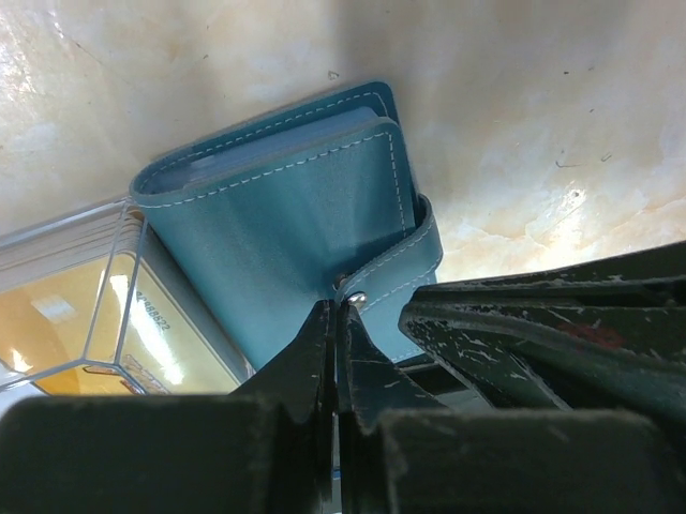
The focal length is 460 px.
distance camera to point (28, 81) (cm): 11.1
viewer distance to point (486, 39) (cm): 12.7
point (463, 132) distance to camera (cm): 14.4
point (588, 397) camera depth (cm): 9.2
